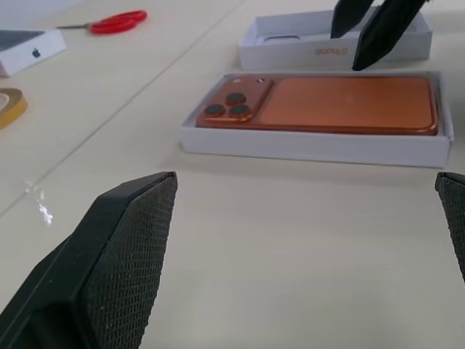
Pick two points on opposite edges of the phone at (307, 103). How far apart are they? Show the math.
Actual size ≈ 15.9 cm
Opposite edges: (207, 102), (435, 106)
Size in the image = sqrt((435 - 207)^2 + (106 - 102)^2) = 228 px
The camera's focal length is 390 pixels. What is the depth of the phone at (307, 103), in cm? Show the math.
Depth = focal length * actual size / size in the image = 390 * 15.9 / 228 = 27.2 cm
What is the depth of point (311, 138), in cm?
24.0
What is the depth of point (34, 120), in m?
0.35
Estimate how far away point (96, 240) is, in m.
0.07
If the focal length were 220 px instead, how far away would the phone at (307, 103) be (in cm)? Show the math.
Depth = focal length * actual size / size in the image = 220 * 15.9 / 228 = 15.3 cm
